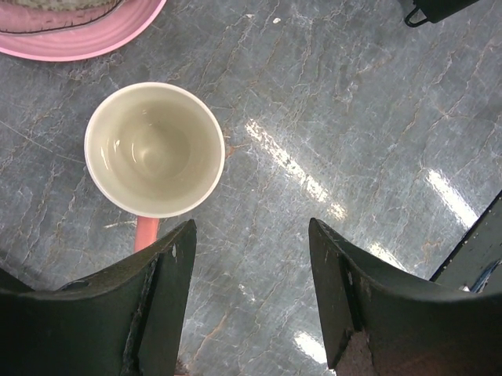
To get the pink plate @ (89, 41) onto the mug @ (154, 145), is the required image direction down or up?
Down.
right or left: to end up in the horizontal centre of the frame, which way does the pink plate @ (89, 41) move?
Right.
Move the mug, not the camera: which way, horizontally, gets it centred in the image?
Right.
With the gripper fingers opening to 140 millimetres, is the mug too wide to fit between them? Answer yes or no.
No.
